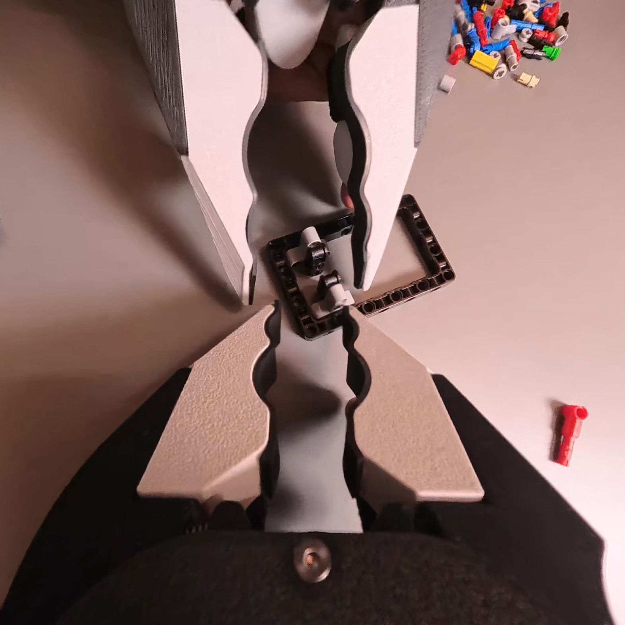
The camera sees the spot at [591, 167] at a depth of 213 millimeters.
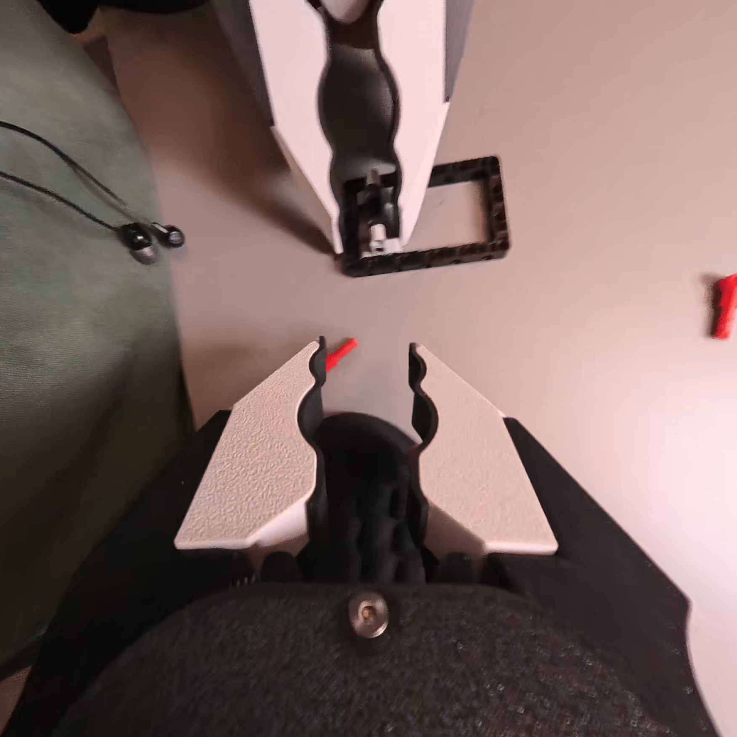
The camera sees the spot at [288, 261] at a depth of 207 millimeters.
